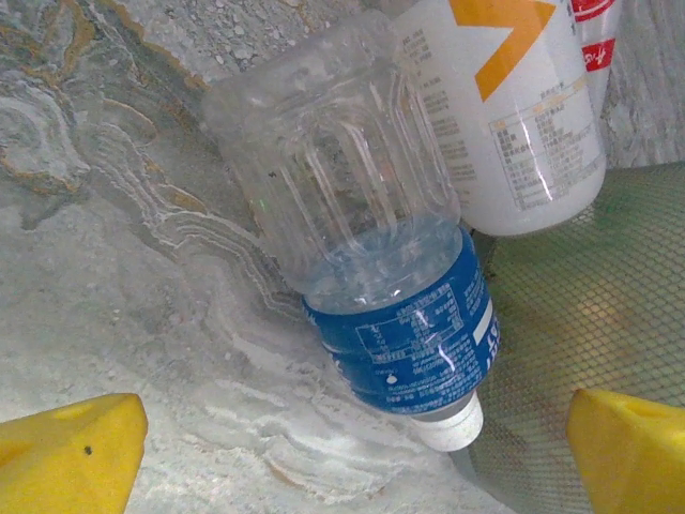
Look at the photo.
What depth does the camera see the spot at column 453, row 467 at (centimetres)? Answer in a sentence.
The camera is 24.5 cm from the spot at column 453, row 467.

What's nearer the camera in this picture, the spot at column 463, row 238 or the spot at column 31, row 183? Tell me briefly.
Going with the spot at column 31, row 183.

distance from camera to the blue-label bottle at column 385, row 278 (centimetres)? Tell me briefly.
Around 12.2 cm.

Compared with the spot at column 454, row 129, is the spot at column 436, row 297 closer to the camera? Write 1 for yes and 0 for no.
1

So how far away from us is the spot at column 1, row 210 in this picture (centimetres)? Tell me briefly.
About 10.9 cm from the camera.

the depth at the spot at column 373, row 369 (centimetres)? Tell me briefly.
About 13.3 cm from the camera.

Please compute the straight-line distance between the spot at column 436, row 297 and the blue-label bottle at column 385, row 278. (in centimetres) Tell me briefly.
It's about 1.6 cm.

